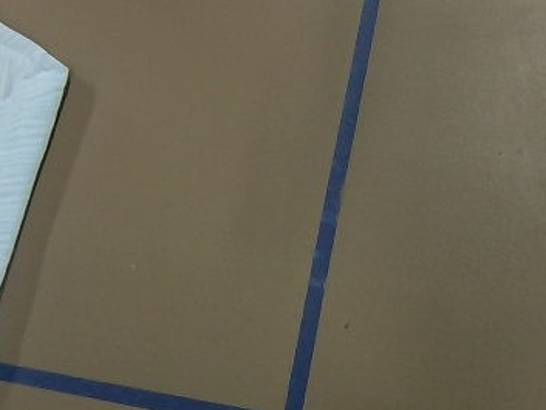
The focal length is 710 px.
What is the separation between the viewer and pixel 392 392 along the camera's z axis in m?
0.373

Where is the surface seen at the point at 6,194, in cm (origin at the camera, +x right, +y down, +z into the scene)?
(-16.3, -0.7, 45.5)

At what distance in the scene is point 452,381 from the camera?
0.367 m

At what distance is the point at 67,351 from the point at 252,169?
149mm

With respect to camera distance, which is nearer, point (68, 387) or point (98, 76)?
point (68, 387)

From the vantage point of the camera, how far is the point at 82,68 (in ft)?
1.562

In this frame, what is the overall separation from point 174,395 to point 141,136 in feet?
0.520

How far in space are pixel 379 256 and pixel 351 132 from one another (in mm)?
77

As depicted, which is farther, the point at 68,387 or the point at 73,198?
the point at 73,198

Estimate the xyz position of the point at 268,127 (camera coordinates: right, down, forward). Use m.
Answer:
(-0.003, -0.047, 0.434)

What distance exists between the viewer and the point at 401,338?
0.379 meters

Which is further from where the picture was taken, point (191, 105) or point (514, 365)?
point (191, 105)

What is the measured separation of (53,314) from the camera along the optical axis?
43.0 centimetres

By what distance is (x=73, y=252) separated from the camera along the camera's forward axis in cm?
43.9

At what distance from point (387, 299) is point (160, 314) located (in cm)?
13.0

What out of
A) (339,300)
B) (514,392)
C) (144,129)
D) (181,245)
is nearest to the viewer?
(514,392)

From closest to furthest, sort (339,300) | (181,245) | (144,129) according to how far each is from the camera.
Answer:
(339,300) → (181,245) → (144,129)

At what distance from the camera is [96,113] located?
0.464 metres

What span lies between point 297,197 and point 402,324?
9.5cm

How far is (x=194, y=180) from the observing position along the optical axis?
1.427ft

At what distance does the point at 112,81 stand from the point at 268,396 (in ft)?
0.735

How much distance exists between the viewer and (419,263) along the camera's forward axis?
1.277 ft

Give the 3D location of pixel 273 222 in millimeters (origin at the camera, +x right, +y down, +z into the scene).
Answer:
(0, 10, 415)
